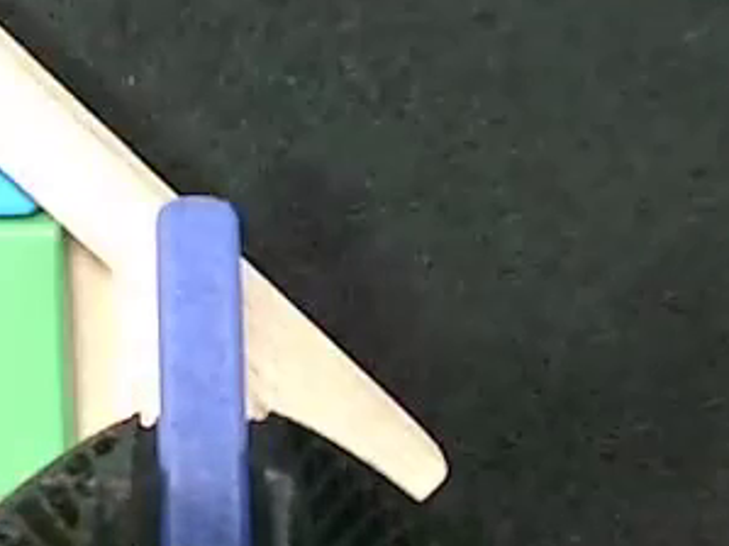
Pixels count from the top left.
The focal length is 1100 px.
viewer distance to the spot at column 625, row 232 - 150 mm
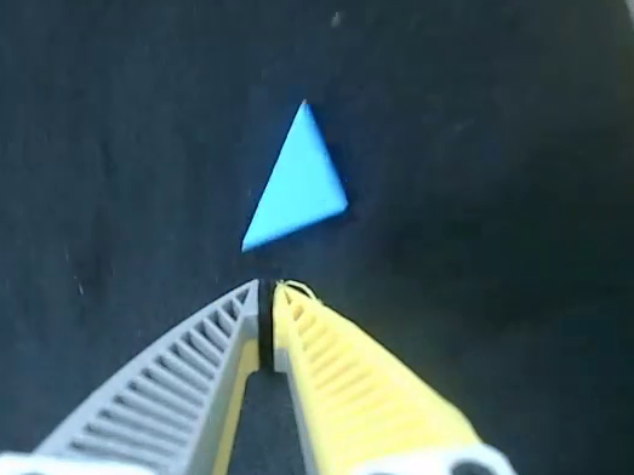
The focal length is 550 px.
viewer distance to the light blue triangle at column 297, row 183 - 160 mm
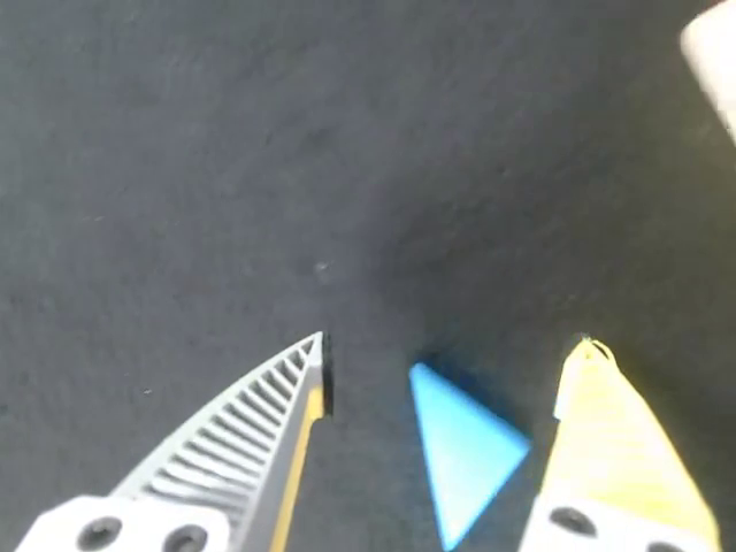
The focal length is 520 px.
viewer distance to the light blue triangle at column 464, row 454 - 129 mm
